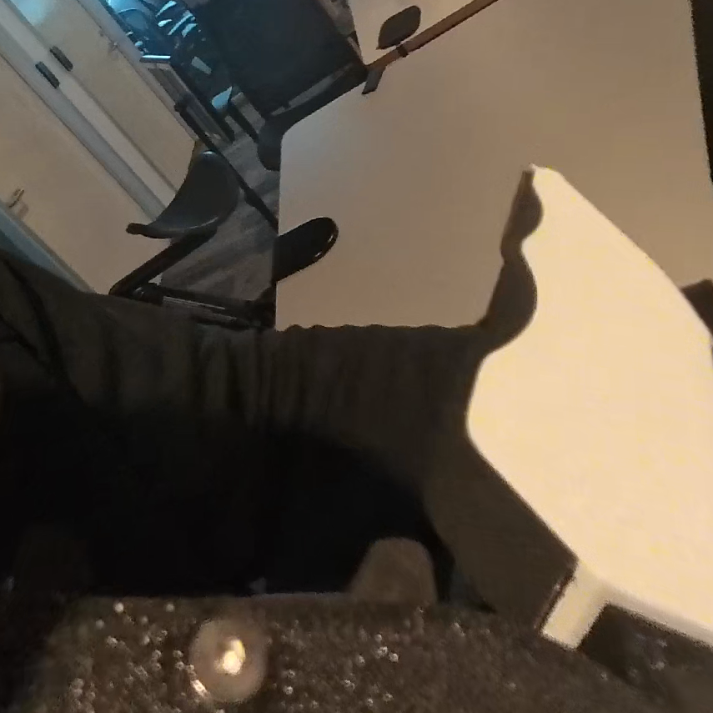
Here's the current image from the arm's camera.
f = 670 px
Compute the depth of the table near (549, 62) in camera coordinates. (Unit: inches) 22.8in
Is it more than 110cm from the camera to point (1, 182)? yes
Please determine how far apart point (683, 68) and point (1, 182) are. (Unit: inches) 105.5in
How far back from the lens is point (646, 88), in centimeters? 49.6cm
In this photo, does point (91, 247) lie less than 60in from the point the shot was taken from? no
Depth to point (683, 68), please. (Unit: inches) 19.3in
